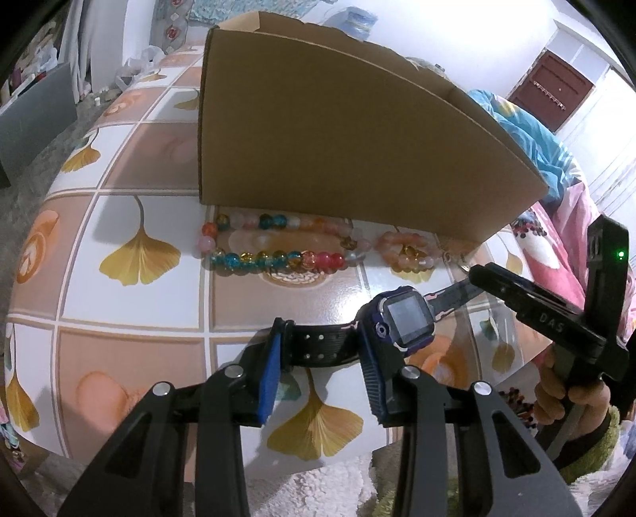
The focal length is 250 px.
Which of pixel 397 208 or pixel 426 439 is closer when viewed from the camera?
pixel 426 439

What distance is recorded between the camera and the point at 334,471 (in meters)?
0.10

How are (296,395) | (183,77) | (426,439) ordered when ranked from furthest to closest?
(183,77)
(296,395)
(426,439)

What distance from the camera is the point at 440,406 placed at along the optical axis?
58 millimetres

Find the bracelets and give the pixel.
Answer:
(278, 247)

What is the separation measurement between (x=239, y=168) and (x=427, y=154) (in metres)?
0.11

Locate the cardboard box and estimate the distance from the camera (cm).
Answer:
(338, 135), 10.9 cm

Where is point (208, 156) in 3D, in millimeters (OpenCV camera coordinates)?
(-58, -59, 110)

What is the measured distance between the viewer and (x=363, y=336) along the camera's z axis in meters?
0.10

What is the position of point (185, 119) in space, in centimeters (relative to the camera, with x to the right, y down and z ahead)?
(-12.9, -14.5, 18.1)

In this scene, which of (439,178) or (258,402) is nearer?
(258,402)

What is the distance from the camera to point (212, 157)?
111mm

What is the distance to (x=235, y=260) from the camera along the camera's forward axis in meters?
0.13

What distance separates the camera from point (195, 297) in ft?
0.39

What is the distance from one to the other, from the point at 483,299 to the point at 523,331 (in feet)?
0.30

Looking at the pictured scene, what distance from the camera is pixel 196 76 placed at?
9.15 inches

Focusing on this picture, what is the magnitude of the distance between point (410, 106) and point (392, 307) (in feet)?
0.35

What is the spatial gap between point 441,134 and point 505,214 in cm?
14.4

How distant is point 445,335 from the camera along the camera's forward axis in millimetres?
164
